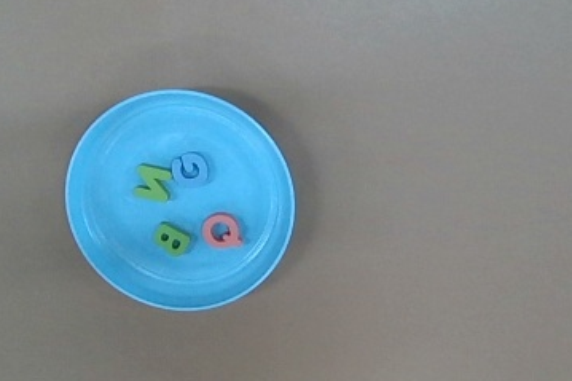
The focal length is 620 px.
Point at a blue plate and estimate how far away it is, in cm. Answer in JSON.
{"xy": [148, 227], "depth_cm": 56.1}
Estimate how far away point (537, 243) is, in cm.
56.5
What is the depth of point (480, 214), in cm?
55.8
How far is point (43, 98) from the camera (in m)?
0.53
